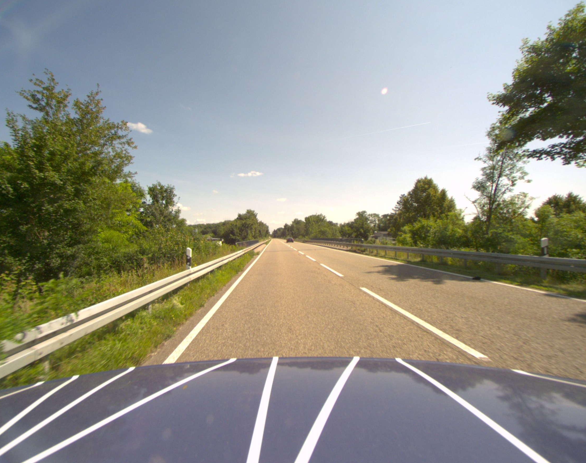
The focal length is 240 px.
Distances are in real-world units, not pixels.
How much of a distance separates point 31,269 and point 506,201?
1091 inches

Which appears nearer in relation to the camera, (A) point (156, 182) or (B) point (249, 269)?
(B) point (249, 269)

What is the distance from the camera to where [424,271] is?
10671mm

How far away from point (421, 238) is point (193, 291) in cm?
2420

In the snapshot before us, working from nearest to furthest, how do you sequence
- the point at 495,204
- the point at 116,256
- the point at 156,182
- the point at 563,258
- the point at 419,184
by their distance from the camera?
the point at 563,258
the point at 116,256
the point at 495,204
the point at 156,182
the point at 419,184

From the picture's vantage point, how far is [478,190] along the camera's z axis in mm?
20575

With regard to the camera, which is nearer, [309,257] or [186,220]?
[309,257]

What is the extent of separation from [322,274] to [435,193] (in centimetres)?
2742

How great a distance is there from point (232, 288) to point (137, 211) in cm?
1683

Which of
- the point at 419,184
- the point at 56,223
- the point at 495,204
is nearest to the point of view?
the point at 56,223

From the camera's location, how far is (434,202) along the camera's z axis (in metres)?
31.7

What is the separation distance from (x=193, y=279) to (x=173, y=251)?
670 centimetres

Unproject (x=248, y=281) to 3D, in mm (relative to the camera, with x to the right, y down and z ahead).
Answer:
(-1761, 1943, 9025)

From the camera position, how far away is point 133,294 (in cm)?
712

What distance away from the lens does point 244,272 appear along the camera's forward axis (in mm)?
11475

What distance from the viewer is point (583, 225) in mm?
15900

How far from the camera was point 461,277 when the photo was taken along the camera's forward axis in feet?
29.3

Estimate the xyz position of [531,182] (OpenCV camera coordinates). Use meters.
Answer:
(18.07, -3.71, 19.83)

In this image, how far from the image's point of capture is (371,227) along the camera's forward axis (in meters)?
52.9

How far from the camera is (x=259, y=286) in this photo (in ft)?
26.6

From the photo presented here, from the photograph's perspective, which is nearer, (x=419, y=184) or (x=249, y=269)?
(x=249, y=269)

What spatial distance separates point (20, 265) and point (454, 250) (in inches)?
878

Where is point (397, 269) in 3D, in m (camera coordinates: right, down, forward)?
(4.68, 1.78, 11.25)
